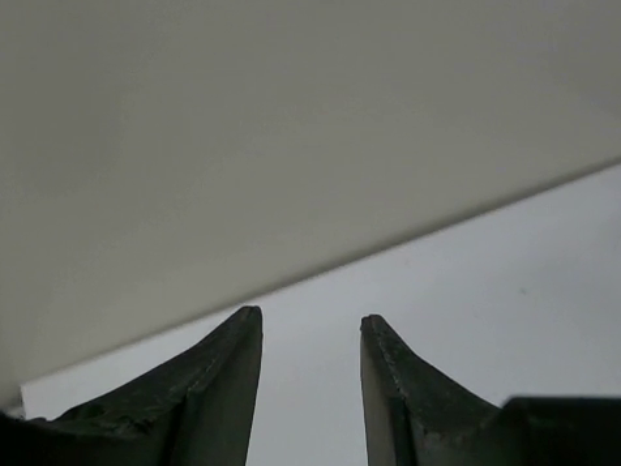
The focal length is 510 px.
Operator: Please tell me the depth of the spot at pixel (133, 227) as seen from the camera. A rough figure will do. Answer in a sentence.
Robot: The spot at pixel (133, 227) is at a depth of 19 in.
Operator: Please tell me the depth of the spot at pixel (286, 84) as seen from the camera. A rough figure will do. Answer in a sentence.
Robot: The spot at pixel (286, 84) is at a depth of 19 in.
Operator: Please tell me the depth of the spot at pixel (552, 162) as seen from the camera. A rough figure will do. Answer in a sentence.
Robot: The spot at pixel (552, 162) is at a depth of 31 in.
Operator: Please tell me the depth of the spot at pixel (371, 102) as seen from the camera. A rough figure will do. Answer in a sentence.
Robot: The spot at pixel (371, 102) is at a depth of 21 in.
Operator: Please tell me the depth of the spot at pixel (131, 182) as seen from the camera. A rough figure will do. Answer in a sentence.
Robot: The spot at pixel (131, 182) is at a depth of 18 in.
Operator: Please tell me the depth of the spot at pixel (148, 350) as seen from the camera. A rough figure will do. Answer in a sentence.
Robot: The spot at pixel (148, 350) is at a depth of 22 in.
